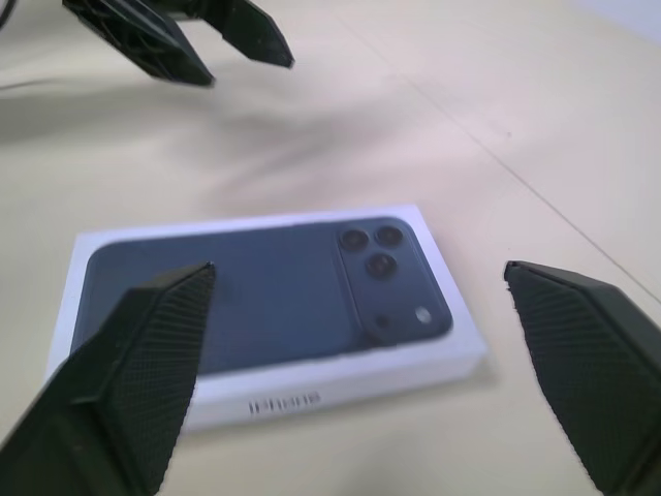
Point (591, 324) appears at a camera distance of 7cm.
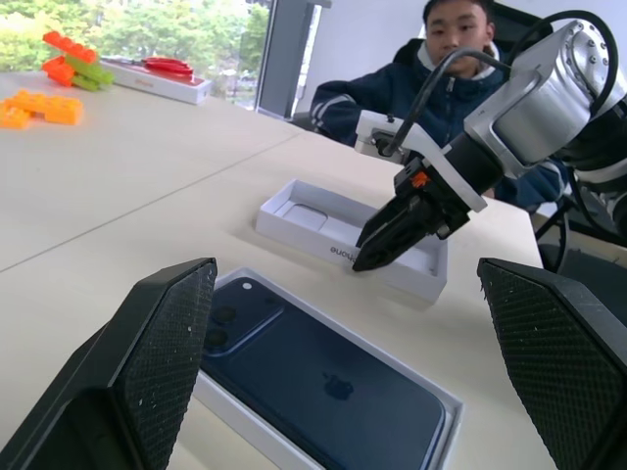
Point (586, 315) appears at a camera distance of 7cm.
